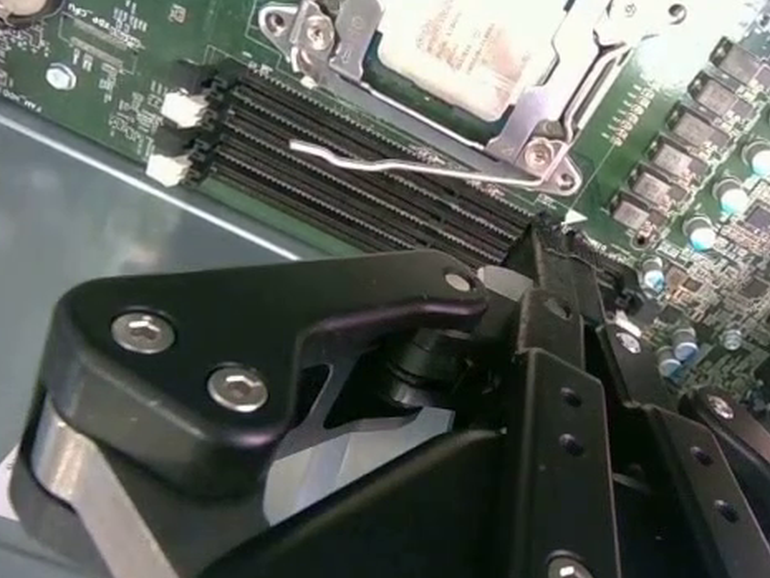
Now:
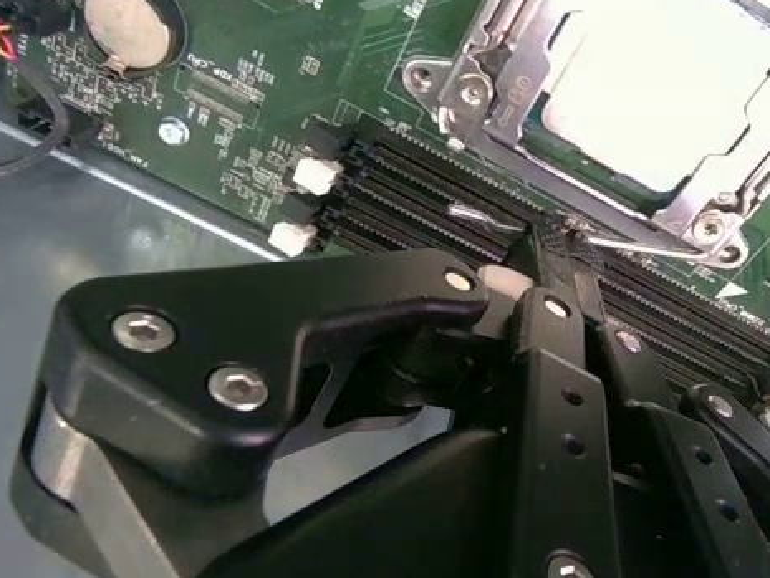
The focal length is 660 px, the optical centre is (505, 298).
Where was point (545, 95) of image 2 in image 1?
[378, 34]
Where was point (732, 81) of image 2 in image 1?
[537, 18]
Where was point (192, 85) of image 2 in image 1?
[75, 33]
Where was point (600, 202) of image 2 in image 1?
[442, 134]
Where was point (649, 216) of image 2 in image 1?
[484, 145]
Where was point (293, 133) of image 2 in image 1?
[169, 77]
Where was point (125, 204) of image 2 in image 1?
[22, 146]
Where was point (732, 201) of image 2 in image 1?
[556, 129]
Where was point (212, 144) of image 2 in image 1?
[98, 89]
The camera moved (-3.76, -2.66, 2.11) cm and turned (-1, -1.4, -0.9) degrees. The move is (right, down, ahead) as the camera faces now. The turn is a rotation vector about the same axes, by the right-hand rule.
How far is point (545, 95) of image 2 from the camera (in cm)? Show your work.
Same point in image 1: (378, 34)
Lens distortion: small
Corrected for the turn = (378, 34) rotated by (1, 1.4, 0.9) degrees = (398, 20)
Shift in x = 398 - 545 = -147 px
Pixels from centre = 398 - 505 = -107 px
Depth = (focal length × move right - pixels from centre × move ahead) / shift = (660 × (-3.76) - (-107) × 2.11) / (-147) = (-2481.6 - (-225.77)) / (-147) = -2255.83 / (-147) = 15.3 cm
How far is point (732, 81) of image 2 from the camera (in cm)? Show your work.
Same point in image 1: (537, 18)
Lens distortion: small
Corrected for the turn = (537, 18) rotated by (1, 1.4, 0.9) degrees = (558, 5)
Shift in x = 558 - 732 = -174 px
Pixels from centre = 558 - 505 = 53 px
Depth = (focal length × move right - pixels from centre × move ahead) / shift = (660 × (-3.76) - 53 × 2.11) / (-174) = (-2481.6 - 111.83) / (-174) = -2593.43 / (-174) = 14.9 cm
